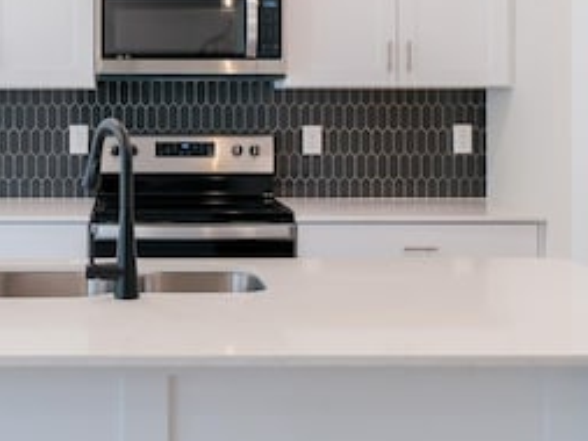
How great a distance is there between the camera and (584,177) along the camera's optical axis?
3.64m

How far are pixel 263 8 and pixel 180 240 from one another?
93 centimetres

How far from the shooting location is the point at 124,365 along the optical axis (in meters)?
1.59

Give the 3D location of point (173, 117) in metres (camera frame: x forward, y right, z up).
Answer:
(4.20, -0.49, 0.42)

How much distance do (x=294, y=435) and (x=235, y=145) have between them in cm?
245

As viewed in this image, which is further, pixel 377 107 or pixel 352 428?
pixel 377 107

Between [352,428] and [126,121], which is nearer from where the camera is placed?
[352,428]

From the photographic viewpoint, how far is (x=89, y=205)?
3.96 metres

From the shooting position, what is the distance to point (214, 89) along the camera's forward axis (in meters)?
4.22

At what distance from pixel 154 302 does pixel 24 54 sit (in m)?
2.06

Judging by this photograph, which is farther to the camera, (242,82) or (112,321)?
(242,82)

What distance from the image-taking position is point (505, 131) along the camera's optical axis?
4177 mm

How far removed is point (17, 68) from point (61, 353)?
2.44m

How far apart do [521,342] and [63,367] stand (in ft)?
2.38

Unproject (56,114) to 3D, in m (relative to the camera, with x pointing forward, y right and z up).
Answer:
(4.16, -0.95, 0.43)

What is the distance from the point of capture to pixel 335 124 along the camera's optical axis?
431cm

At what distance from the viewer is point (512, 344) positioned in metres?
1.70

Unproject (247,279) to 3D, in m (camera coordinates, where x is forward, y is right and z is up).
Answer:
(2.40, -0.11, -0.13)

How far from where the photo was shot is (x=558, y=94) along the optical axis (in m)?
3.69

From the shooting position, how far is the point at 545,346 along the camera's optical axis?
170 centimetres

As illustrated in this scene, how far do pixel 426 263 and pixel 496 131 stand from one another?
1.82 m
